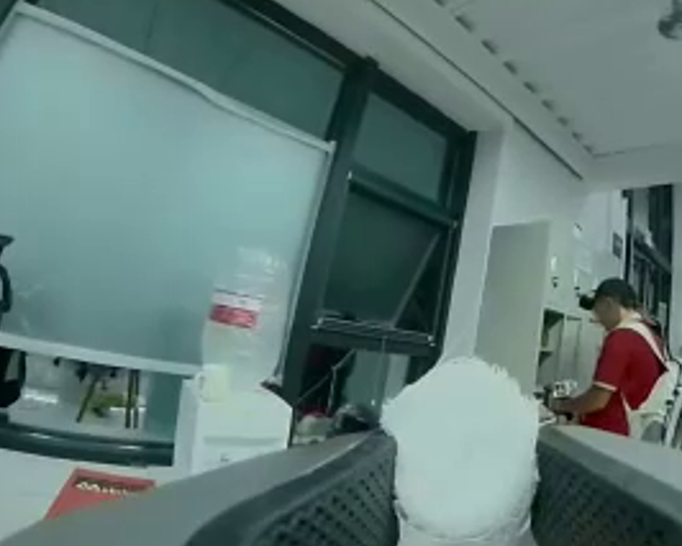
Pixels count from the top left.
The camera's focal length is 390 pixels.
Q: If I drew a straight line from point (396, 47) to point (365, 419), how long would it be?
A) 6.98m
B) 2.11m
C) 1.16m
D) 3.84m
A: B
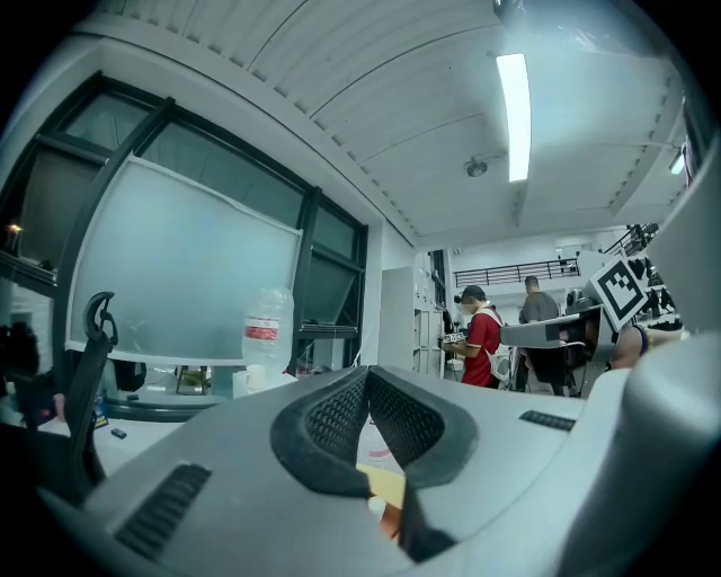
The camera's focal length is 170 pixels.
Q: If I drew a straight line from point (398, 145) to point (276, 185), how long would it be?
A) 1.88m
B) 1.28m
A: B
